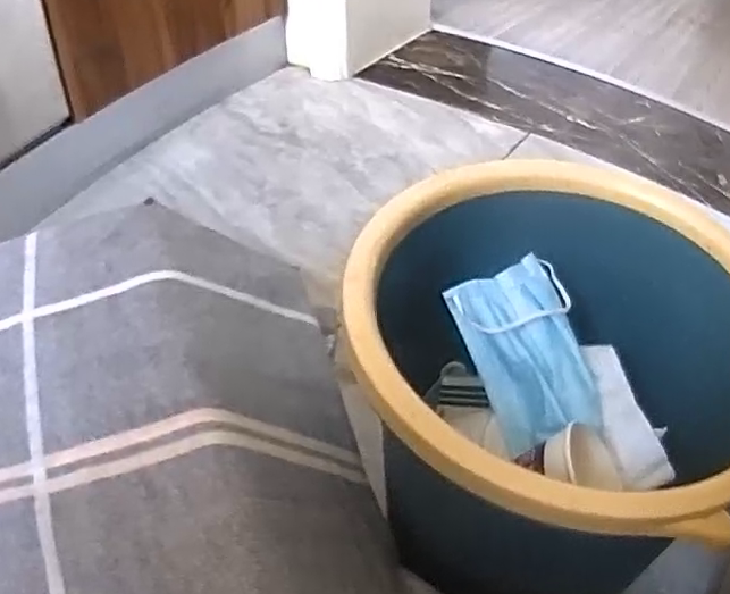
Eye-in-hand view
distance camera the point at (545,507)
10.4 in
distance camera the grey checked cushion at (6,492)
11.7 in
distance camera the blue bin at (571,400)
16.0 in
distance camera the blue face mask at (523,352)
16.4 in
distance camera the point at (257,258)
19.8 in
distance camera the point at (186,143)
38.2 in
